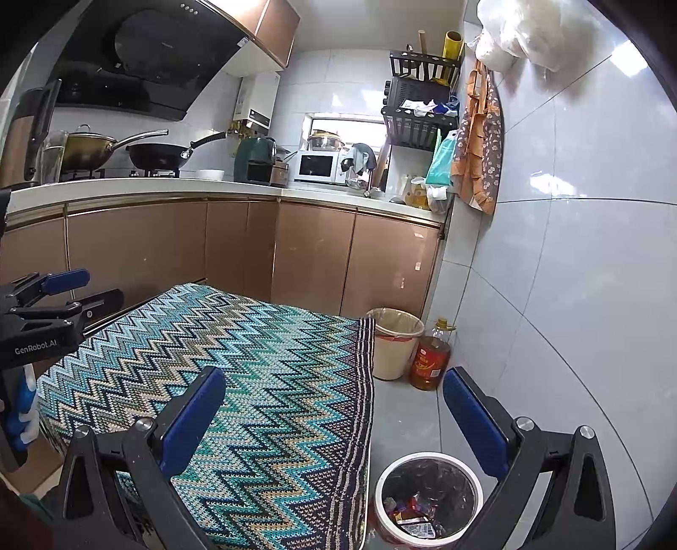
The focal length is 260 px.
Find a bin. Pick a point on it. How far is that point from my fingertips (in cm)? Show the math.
Where the fingertips would meet: at (336, 365), depth ≈ 12.9 cm
Bin: at (393, 363), depth ≈ 114.6 cm
Forward = object depth - fingertip depth = 114.6 - 12.9 = 101.7 cm
Right of the fingertips ≈ 27.1 cm
Down from the fingertips ≈ 28.2 cm
Straight-line distance = sqrt(forward^2 + right^2 + down^2) = sqrt(101.7^2 + 27.1^2 + 28.2^2) = 109.0 cm
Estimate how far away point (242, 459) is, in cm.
25.9
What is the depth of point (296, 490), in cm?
23.2
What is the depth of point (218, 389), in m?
0.101
